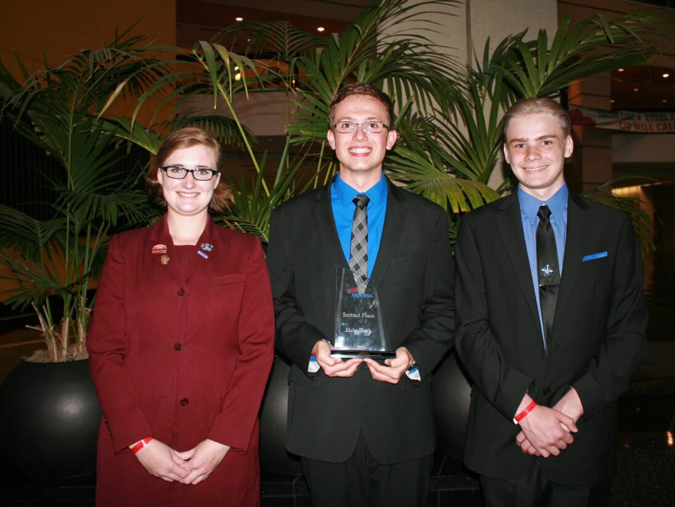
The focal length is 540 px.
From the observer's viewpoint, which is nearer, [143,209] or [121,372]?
[121,372]

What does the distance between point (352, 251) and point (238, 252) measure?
0.40 metres

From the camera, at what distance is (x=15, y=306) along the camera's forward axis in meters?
3.03

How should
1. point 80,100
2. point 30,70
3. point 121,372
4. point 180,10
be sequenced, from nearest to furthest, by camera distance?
1. point 121,372
2. point 80,100
3. point 30,70
4. point 180,10

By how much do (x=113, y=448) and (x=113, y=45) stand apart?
2131 mm

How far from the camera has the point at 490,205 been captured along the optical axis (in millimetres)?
2024

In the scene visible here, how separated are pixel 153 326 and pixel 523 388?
124 centimetres

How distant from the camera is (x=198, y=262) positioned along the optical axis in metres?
1.86

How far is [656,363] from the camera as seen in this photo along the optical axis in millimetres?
5521

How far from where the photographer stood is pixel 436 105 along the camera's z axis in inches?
184

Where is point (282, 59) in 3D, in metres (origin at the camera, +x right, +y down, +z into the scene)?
(-0.37, -1.32, 3.68)

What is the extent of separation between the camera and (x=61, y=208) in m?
3.23

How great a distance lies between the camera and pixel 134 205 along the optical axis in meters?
3.25

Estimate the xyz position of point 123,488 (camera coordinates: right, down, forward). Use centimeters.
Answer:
(-69, 76, 177)

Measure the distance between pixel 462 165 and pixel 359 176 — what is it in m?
1.59

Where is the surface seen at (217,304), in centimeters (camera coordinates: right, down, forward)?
(-40, 17, 182)

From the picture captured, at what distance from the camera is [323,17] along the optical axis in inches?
558

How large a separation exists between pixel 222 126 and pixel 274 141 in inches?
429

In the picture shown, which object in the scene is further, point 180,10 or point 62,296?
point 180,10

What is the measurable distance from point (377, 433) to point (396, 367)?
27 cm

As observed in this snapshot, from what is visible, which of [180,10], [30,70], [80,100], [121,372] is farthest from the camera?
[180,10]

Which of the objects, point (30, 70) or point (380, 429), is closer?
point (380, 429)

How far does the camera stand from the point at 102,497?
5.83 feet
